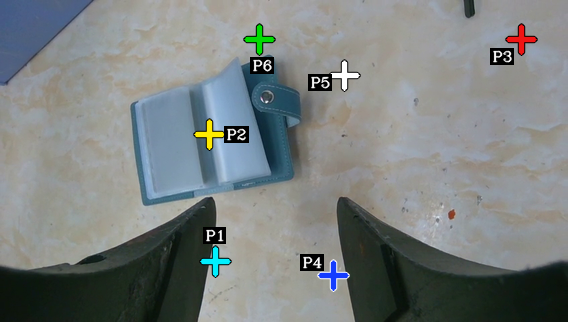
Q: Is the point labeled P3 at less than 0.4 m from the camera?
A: Yes
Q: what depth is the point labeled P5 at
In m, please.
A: The point labeled P5 lies at roughly 0.238 m from the camera.
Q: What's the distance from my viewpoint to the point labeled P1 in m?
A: The point labeled P1 sits 0.262 m from the camera.
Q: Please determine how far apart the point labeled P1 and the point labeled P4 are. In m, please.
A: Measured point to point, the point labeled P1 and the point labeled P4 are 0.106 m apart.
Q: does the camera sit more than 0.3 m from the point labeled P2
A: No
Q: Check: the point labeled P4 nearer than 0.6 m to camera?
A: Yes
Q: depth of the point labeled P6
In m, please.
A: The point labeled P6 sits 0.259 m from the camera.
